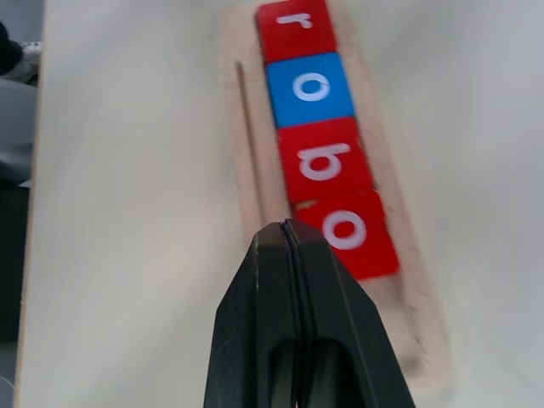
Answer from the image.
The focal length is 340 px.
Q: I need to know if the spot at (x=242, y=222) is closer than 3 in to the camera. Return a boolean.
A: False
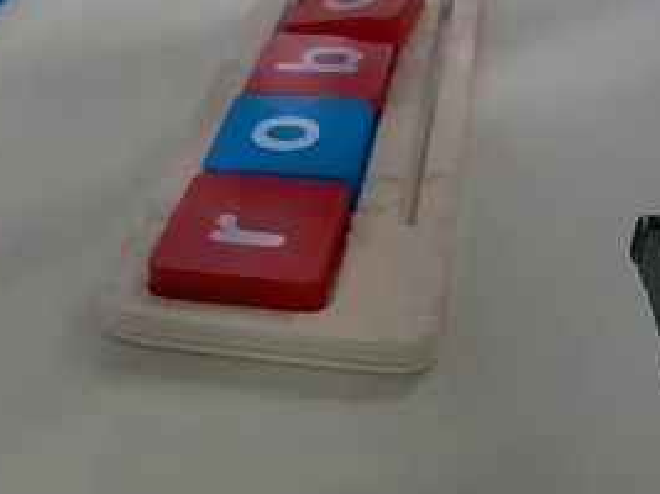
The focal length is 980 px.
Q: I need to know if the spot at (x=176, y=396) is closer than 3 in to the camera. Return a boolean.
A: False
